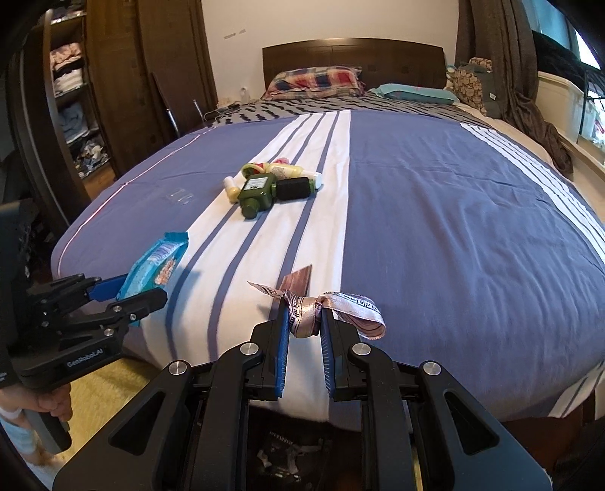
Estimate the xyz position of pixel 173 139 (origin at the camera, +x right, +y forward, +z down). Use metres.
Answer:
(-0.943, 1.389, -0.800)

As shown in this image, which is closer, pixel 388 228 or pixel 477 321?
pixel 477 321

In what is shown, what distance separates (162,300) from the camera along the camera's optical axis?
159mm

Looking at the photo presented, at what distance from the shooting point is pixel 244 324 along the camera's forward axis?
6.77 inches

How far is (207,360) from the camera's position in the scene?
17.4 cm

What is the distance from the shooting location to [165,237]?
19.4 cm

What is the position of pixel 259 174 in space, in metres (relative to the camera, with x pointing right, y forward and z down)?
(-0.060, 0.316, -0.106)

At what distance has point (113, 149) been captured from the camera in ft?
3.21

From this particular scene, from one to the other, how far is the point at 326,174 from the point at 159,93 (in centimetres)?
162.9

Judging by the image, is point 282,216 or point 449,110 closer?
point 282,216

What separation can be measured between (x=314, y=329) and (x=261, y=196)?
0.663ft

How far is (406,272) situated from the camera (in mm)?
178

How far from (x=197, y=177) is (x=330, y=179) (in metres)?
0.27

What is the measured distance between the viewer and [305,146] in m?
0.47

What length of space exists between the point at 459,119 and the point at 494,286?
104.1 centimetres

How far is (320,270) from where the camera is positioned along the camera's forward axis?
193 millimetres

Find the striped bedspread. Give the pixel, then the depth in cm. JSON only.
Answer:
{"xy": [453, 212], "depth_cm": 22.6}

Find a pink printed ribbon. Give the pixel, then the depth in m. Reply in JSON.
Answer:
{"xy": [340, 306], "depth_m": 0.113}

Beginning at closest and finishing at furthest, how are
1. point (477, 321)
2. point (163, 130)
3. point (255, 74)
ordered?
point (477, 321), point (163, 130), point (255, 74)
